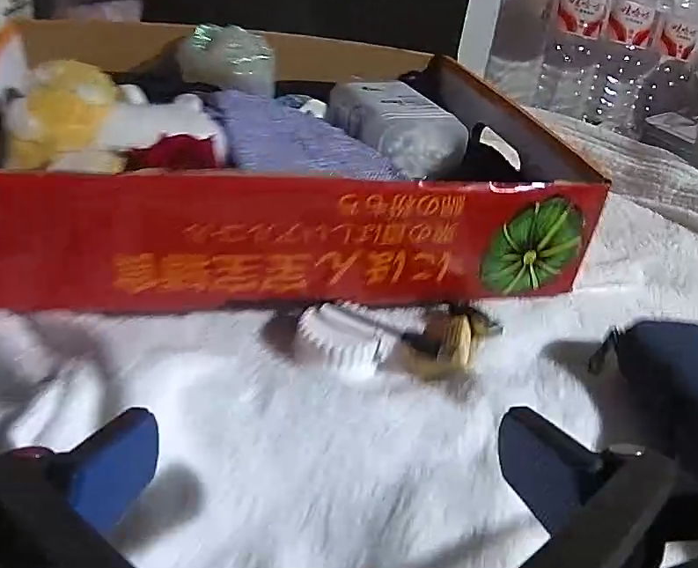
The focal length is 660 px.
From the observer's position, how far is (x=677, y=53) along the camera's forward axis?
63.5 centimetres

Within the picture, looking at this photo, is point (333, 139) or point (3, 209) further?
point (333, 139)

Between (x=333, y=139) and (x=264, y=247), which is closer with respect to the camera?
(x=264, y=247)

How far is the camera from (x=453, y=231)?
29.5 centimetres

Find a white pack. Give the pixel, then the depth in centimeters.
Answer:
(400, 115), 39.3 centimeters

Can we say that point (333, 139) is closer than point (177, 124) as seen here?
No

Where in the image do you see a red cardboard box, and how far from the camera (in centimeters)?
(250, 239), 26.9 centimeters

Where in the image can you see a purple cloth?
(285, 137)

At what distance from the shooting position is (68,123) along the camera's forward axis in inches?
11.42

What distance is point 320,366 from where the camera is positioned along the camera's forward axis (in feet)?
0.896

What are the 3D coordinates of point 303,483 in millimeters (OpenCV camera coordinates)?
(-16, 70, 223)

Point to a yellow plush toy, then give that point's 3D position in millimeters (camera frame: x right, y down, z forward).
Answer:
(65, 115), at (-138, -81, 291)

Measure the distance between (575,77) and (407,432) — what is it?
58.1cm

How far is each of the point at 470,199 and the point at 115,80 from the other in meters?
0.263

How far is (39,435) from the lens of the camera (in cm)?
19.3

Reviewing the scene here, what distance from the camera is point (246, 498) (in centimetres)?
21.5

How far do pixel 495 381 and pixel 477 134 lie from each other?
21.9 centimetres

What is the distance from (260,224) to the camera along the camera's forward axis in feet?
0.871

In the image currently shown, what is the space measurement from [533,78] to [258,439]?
60.1 cm

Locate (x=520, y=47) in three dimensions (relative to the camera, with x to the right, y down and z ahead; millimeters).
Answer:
(191, -259, 677)

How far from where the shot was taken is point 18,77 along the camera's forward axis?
1.233 ft
